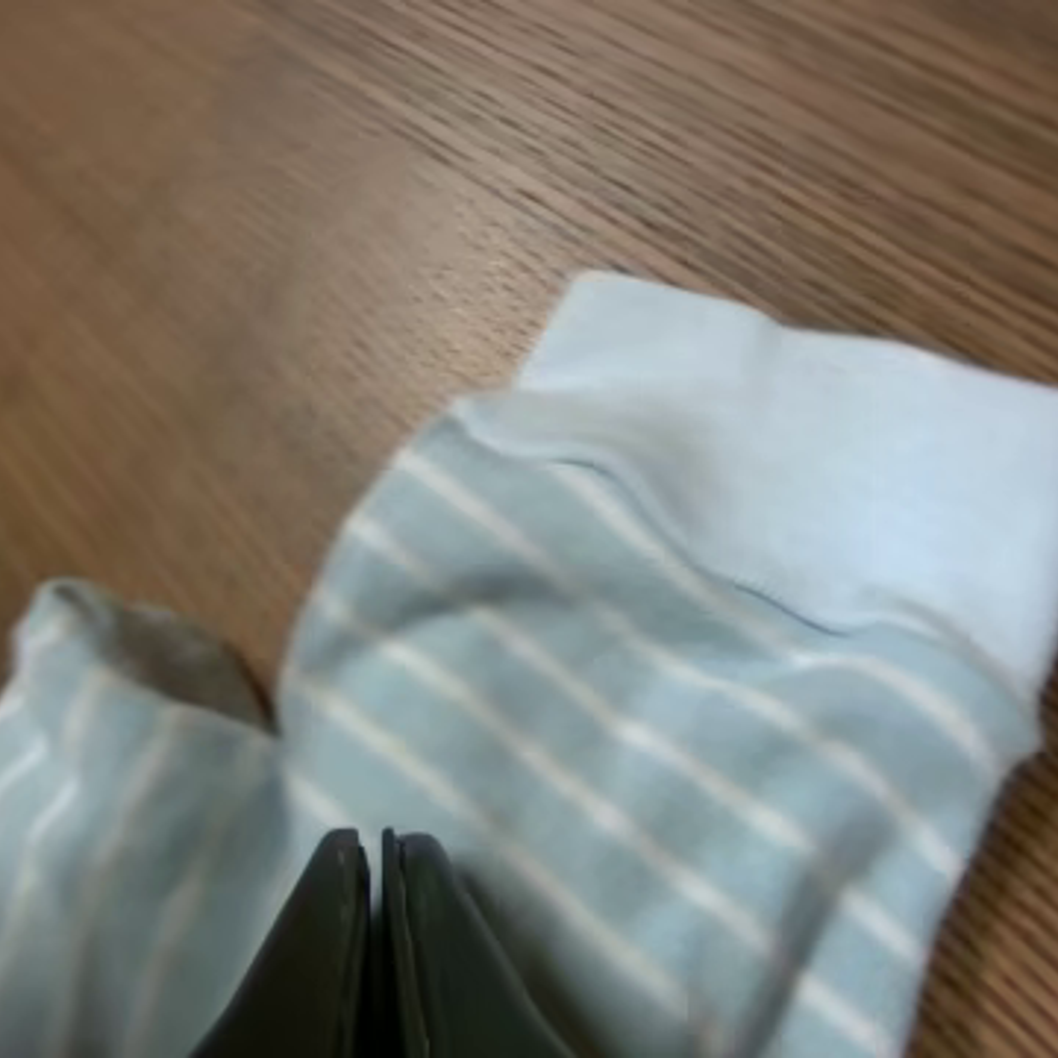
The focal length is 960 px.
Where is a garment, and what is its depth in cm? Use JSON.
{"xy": [683, 627], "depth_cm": 10.6}
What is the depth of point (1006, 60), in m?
0.116
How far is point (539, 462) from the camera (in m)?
0.114
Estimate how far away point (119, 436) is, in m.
0.169
